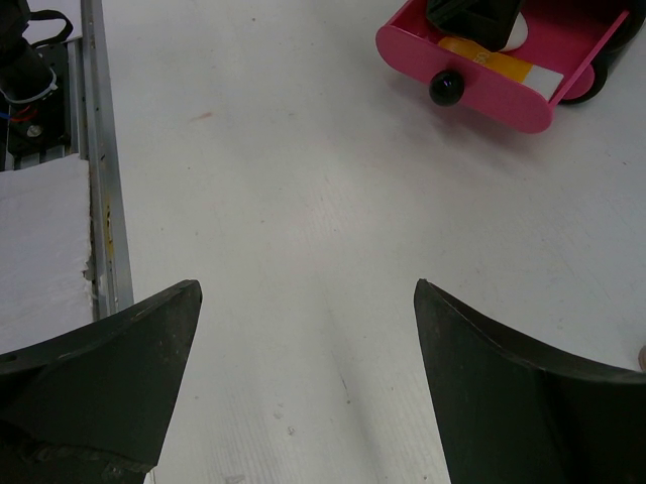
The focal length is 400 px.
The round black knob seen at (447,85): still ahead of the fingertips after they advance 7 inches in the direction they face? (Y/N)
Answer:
Y
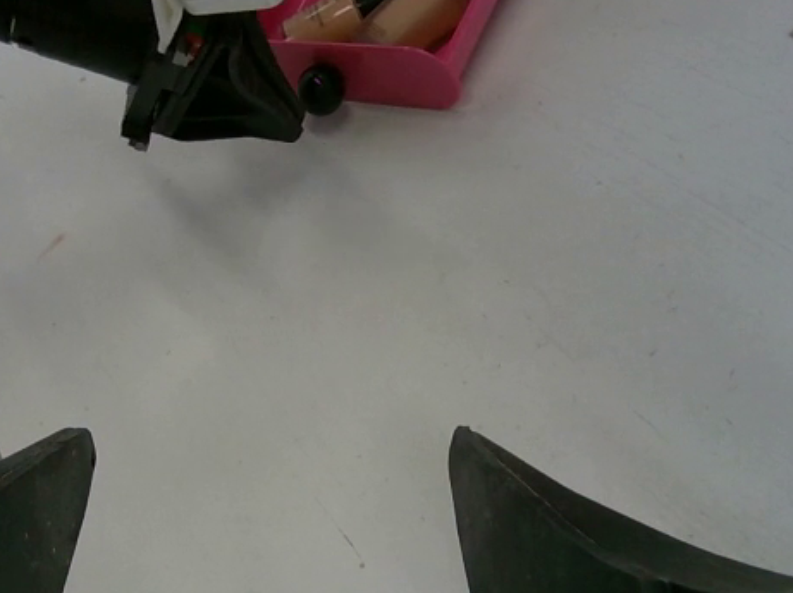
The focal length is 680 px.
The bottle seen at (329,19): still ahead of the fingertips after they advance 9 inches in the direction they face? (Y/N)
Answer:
Y
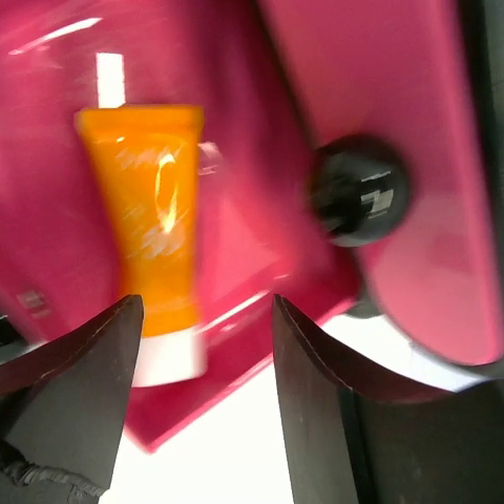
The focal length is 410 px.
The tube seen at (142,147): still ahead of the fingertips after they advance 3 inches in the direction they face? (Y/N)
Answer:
N
